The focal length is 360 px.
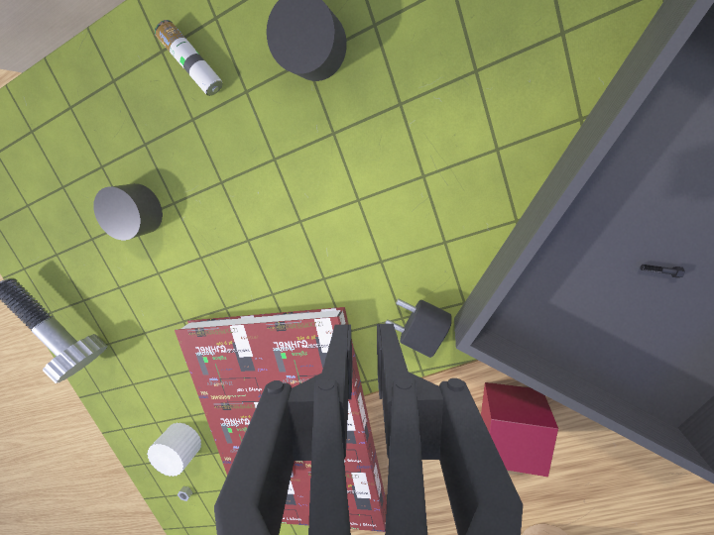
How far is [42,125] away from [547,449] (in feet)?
1.49

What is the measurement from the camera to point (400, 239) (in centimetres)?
26.3

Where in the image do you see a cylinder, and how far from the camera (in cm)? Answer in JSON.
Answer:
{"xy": [127, 211], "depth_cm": 27.8}

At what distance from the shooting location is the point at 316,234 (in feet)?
0.90

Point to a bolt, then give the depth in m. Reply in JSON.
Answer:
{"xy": [661, 269], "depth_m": 0.223}

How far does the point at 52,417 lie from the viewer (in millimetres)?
1413

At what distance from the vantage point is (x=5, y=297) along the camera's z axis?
0.33 metres

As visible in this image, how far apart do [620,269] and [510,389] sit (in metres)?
0.11

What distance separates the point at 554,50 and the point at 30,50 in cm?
54.2

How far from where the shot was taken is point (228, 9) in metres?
0.24

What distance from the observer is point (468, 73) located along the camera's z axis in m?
0.22

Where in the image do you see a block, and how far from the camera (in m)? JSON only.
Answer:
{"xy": [520, 427], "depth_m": 0.240}

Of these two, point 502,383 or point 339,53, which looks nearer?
point 339,53

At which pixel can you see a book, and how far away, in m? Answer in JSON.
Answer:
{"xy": [291, 357], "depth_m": 0.292}

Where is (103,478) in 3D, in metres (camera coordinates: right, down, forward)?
(-1.019, 0.847, 1.465)

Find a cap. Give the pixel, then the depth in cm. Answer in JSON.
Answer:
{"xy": [306, 39], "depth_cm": 20.8}

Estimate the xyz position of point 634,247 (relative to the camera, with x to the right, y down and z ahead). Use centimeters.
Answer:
(17.2, -1.3, 22.6)

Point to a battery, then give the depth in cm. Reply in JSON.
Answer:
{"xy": [187, 57], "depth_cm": 24.1}

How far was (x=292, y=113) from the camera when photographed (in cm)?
25.1

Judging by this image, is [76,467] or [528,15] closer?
[528,15]

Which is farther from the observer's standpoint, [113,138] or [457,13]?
[113,138]

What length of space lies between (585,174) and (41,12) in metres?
0.52

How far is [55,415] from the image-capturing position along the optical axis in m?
1.41
